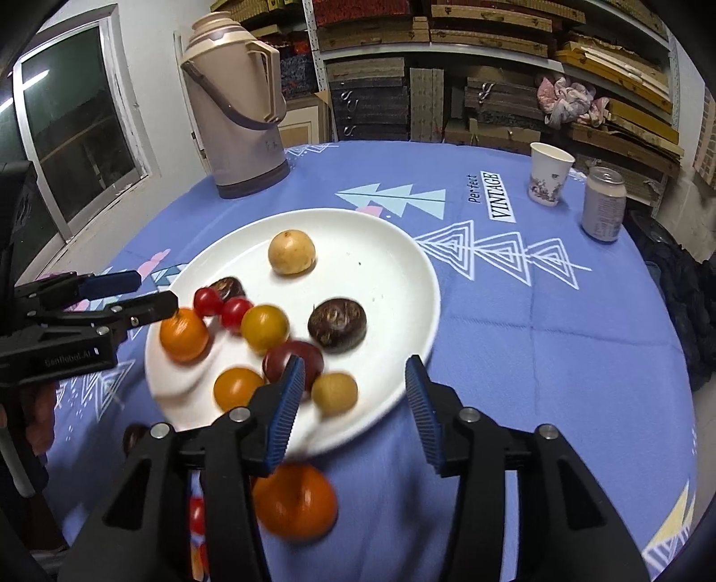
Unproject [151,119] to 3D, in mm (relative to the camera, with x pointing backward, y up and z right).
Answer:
(-896, 892, -1030)

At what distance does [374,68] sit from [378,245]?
1.25 meters

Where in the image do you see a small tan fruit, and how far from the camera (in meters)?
[334,393], 0.152 meters

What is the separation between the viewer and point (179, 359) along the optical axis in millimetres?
193

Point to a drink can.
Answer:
(603, 204)

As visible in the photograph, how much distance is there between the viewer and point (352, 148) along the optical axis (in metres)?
0.54

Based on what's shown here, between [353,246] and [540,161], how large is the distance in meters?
0.30

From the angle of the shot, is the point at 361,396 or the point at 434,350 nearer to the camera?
the point at 361,396

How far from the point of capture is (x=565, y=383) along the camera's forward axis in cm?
15.6

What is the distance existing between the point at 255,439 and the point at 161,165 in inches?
62.01

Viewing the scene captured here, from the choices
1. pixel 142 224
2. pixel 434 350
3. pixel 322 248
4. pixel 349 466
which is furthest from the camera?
pixel 142 224

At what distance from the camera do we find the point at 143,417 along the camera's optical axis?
0.18 m

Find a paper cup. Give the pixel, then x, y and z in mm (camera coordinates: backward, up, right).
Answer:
(547,173), at (-293, 172, 277)

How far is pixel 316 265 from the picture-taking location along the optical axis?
0.901 feet

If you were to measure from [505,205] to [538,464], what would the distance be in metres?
0.37

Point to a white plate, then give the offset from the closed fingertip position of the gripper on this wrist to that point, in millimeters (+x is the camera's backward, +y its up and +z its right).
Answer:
[402, 278], offset (-105, 51, 41)

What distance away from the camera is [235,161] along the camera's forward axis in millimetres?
421

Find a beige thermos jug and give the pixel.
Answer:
(237, 103)

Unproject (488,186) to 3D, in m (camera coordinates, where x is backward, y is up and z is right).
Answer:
(-0.375, 0.171, 0.213)

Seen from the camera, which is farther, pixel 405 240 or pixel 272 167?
pixel 272 167

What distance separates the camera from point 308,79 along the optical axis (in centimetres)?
111.4

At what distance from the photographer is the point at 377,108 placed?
113.4 cm
